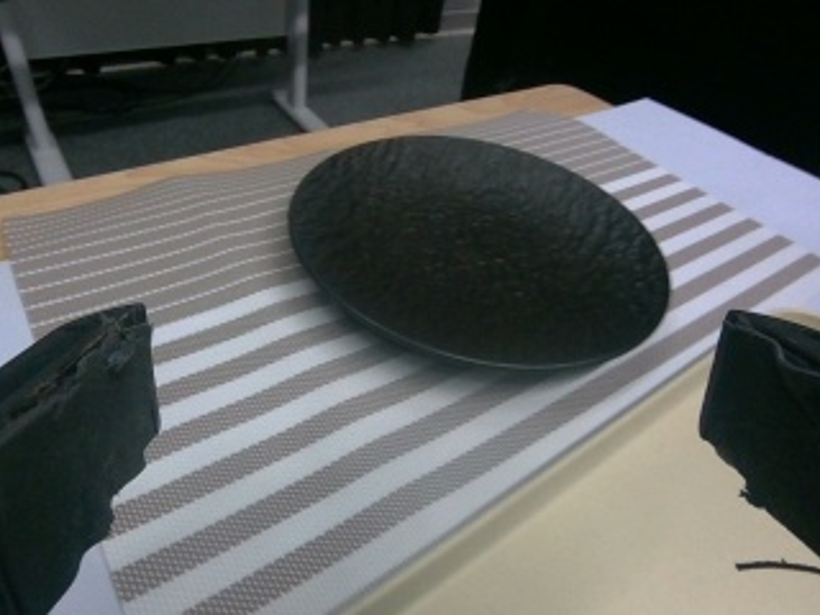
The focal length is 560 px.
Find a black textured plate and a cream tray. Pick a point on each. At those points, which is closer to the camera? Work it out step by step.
Black textured plate: at (480, 242), depth ≈ 32.4 cm
Cream tray: at (588, 539), depth ≈ 20.4 cm
Depths: 20.4 < 32.4
Answer: cream tray
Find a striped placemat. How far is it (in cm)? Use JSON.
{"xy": [270, 424], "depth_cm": 22.7}
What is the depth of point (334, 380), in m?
0.246
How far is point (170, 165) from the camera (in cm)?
40.2
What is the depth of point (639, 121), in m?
0.512
